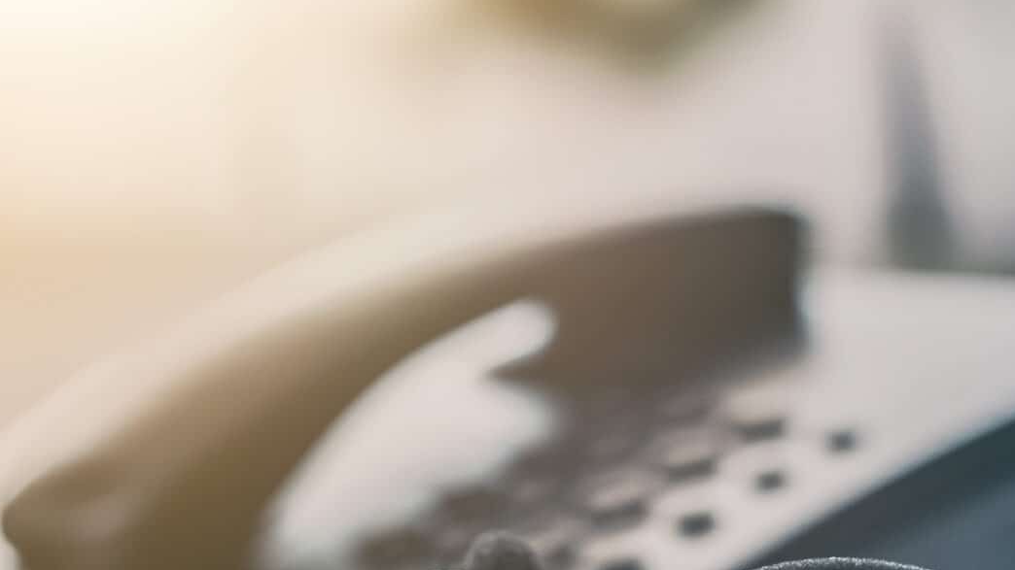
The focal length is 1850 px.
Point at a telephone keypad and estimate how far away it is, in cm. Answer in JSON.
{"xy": [612, 484], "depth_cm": 36.9}
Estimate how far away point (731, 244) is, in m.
0.430
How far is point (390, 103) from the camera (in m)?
0.539
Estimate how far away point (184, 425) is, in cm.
39.9
